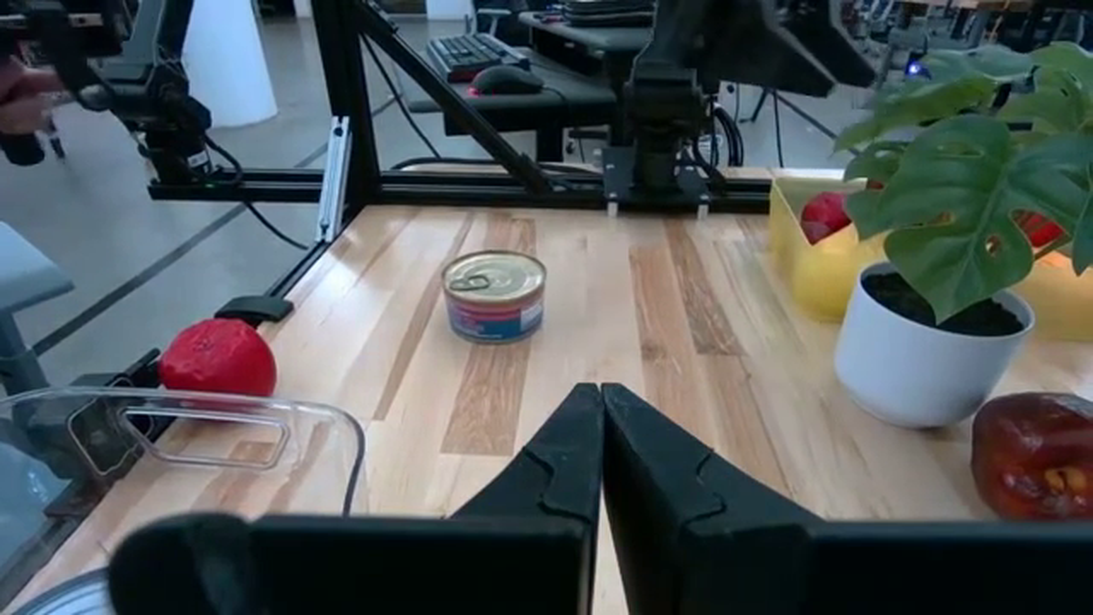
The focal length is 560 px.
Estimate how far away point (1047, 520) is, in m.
0.271
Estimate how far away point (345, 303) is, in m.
0.497
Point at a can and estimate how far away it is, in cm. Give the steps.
Location: (496, 279)
Opposite edges: (446, 297), (542, 297)
Apparent size = 542 - 446 = 96 px
Real size ≈ 7.6 cm
Distance = focal length · real size / apparent size = 560 · 7.6 / 96 = 44.3 cm
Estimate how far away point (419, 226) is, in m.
0.641
